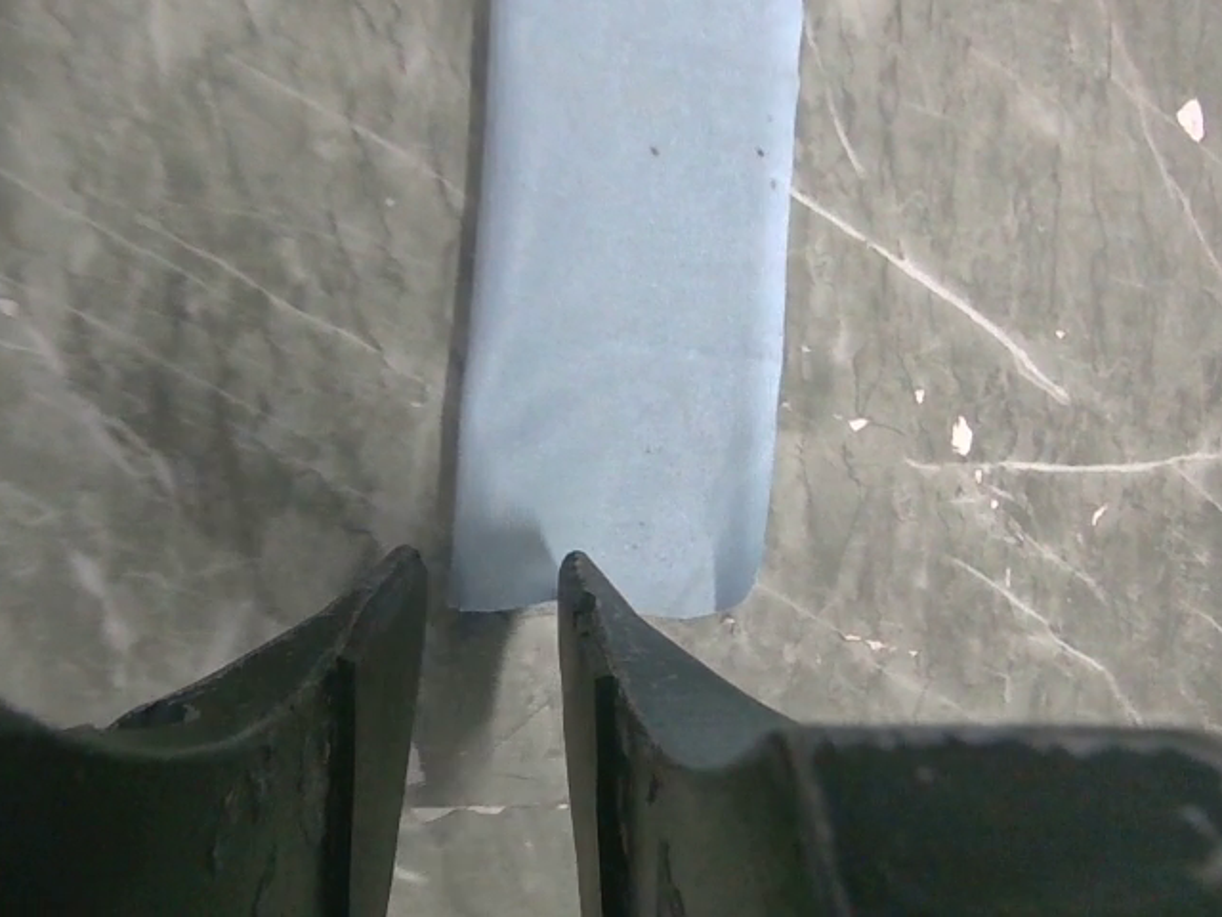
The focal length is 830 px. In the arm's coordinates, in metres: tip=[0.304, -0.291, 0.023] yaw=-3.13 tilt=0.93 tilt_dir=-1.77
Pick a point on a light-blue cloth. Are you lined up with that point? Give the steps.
Light-blue cloth: pixel (617, 430)
Where the gripper would land if it went straight down: (479, 555)
Error right in the picture ≈ 0.028 m
Error up in the picture ≈ 0.025 m
Picture right, in the arm's axes = (cos(yaw), sin(yaw)) = (cos(-3.13), sin(-3.13)) = (-1.000, -0.012)
Picture up, in the arm's axes = (-sin(yaw), cos(yaw)) = (0.012, -1.000)
Move = error right × picture right + error up × picture up = 0.028 × (-1.000, -0.012) + 0.025 × (0.012, -1.000) = (-0.028, -0.025) m
Target = tip + move = (0.304, -0.291) + (-0.028, -0.025) = (0.276, -0.316) m
Distance to move = √((-0.028)² + (-0.025)²) = 0.038 m
Lined up (within 0.02 m)? 0.038 ≥ 0.02, so no
